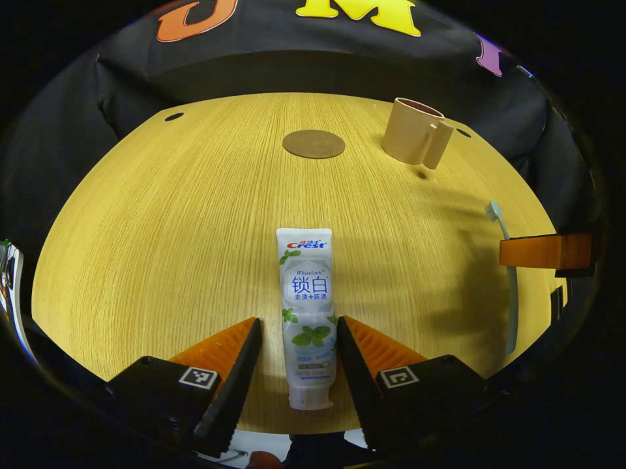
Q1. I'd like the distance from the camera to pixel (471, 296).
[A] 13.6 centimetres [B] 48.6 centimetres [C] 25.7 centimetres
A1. [A] 13.6 centimetres

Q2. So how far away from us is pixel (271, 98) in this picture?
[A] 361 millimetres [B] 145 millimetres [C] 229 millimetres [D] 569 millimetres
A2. [A] 361 millimetres

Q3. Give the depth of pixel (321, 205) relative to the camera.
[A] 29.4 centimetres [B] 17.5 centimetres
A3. [B] 17.5 centimetres

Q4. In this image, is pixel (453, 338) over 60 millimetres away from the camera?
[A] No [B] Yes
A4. [B] Yes

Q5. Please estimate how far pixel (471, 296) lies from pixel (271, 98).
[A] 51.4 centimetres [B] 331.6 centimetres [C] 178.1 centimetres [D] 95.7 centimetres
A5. [A] 51.4 centimetres

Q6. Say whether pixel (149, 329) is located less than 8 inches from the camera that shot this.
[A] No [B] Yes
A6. [B] Yes

